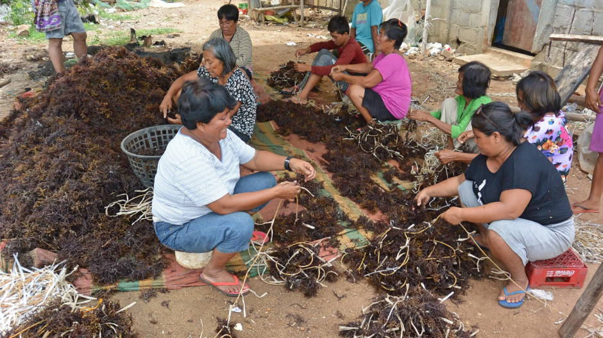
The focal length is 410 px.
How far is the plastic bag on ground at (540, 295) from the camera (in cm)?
265.6
